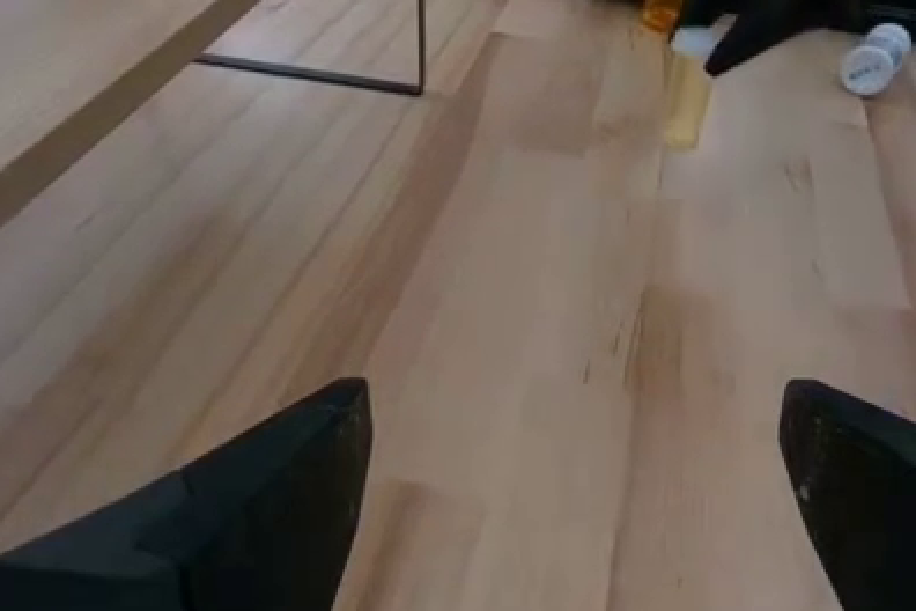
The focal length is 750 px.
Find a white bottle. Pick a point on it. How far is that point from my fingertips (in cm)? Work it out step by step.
Where the fingertips would meet: pixel (587, 421), depth ≈ 11.0 cm
White bottle: pixel (875, 61), depth ≈ 54.5 cm
Ahead = object depth − fingertip depth = 54.5 − 11.0 = 43.5 cm
Right of the fingertips ≈ 25.2 cm
Down from the fingertips ≈ -18.7 cm
Distance = √(ahead² + right² + down²) = √(43.5² + 25.2² + (-18.7)²) = 53.6 cm
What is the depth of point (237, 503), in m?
0.068
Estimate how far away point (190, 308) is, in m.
0.336
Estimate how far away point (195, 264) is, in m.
0.357
